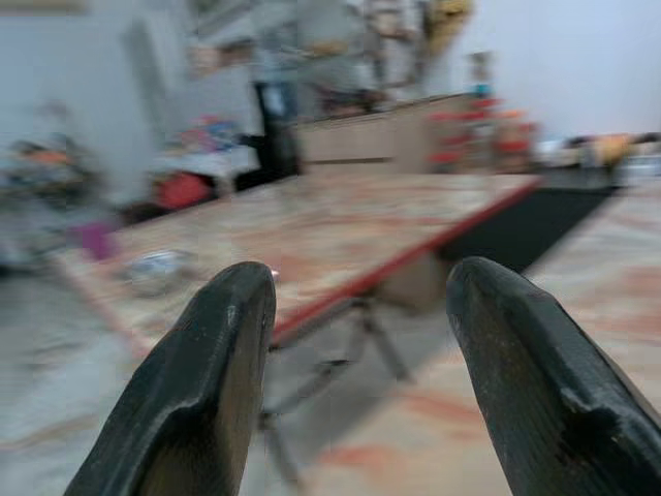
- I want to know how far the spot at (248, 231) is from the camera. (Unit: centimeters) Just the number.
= 89.4
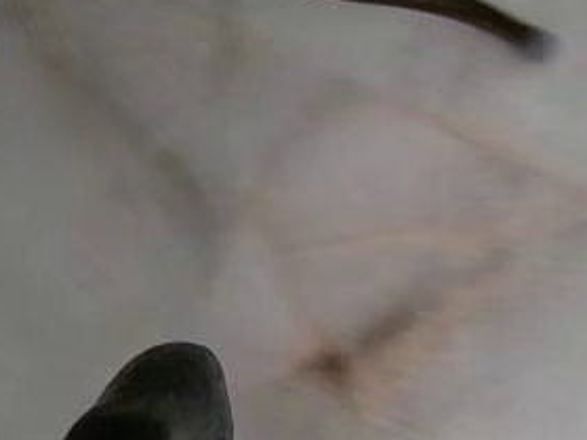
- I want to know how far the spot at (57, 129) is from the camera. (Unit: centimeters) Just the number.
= 79.4
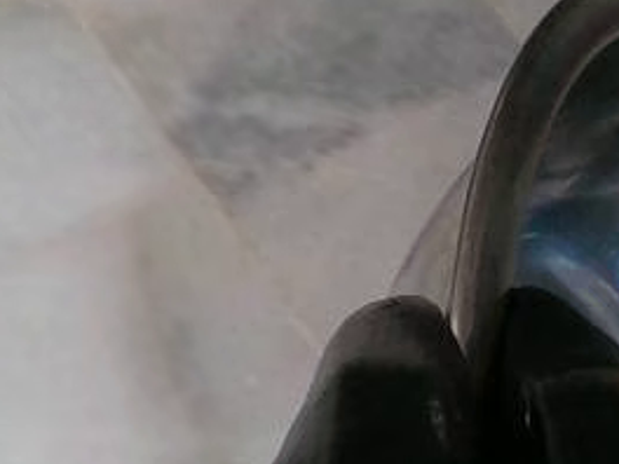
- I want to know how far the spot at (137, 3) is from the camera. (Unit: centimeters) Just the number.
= 68.0
